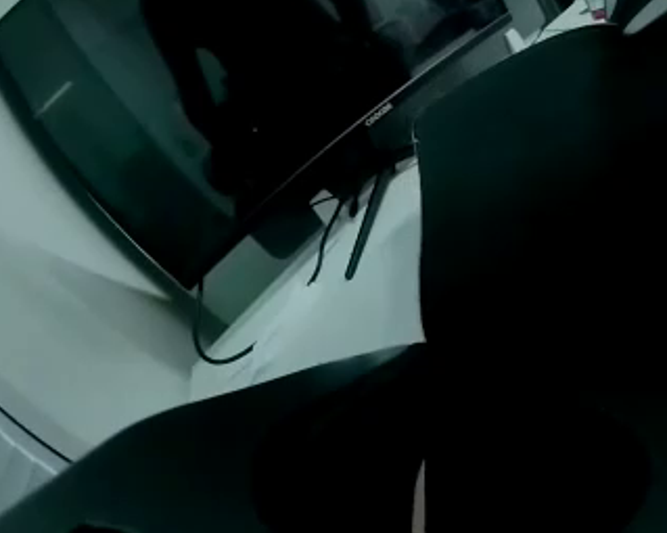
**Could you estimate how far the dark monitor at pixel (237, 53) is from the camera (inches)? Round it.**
12 in or so.

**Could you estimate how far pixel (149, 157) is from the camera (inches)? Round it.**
13 in or so.

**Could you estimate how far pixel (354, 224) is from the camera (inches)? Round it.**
18 in or so.

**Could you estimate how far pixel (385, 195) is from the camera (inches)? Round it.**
18 in or so.

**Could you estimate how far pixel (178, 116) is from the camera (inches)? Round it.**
12 in or so.

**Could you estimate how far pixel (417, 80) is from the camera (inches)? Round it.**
14 in or so.

